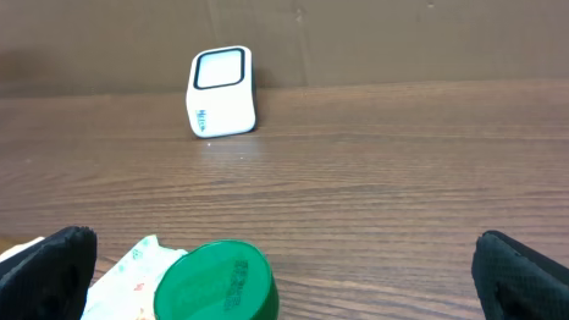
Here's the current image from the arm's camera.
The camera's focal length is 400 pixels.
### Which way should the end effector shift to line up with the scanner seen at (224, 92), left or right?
Left.

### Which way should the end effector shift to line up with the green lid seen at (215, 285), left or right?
Left.

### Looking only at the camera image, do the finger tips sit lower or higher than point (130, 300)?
Higher.

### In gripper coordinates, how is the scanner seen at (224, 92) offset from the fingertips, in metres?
0.085 metres to the left / 0.133 metres down / 0.411 metres forward.

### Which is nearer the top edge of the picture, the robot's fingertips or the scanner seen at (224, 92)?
The scanner seen at (224, 92).

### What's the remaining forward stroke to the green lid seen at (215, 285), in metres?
0.082 metres.

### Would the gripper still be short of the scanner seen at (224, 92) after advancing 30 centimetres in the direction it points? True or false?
True.

